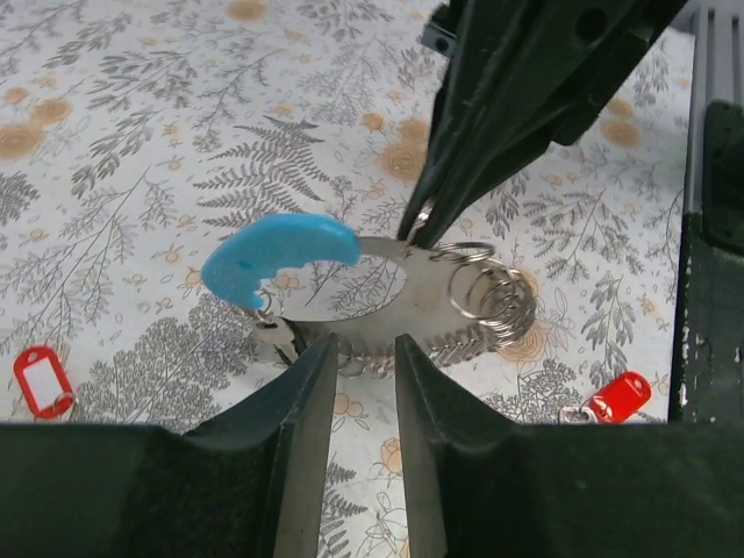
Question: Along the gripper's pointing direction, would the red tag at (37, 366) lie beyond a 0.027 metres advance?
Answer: yep

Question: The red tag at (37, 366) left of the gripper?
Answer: yep

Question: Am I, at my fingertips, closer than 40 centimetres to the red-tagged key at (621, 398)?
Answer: yep

